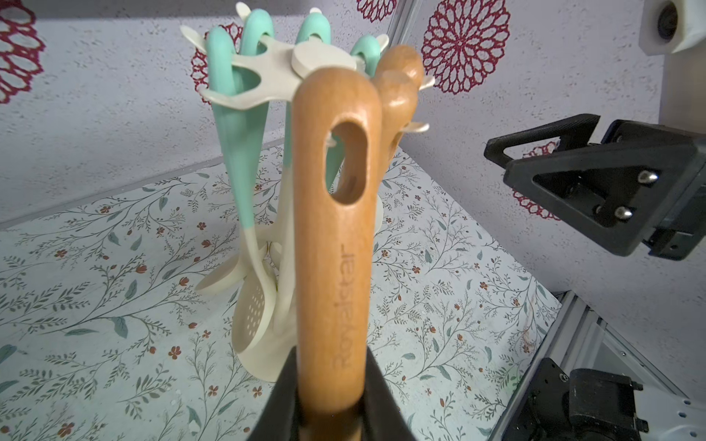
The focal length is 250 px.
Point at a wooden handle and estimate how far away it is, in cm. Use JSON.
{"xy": [337, 101], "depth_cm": 4.7}
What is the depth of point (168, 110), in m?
0.478
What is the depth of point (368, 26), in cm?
63.0
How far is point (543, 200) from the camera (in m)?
0.171
